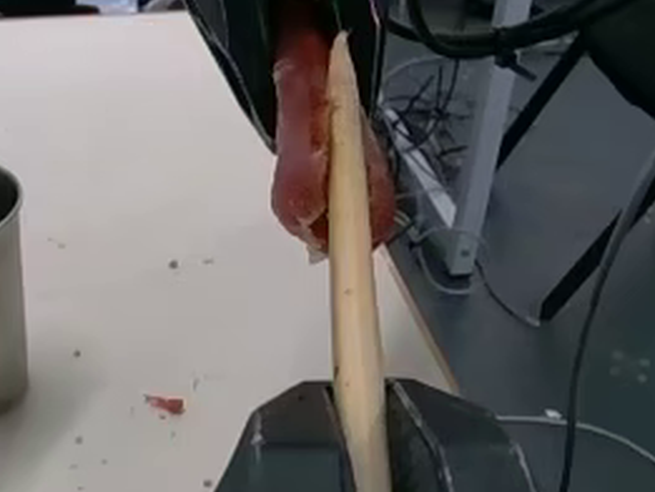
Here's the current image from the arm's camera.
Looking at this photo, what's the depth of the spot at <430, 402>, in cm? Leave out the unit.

8.5

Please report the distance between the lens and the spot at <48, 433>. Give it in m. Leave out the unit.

0.357

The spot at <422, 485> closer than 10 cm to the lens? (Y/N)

Y

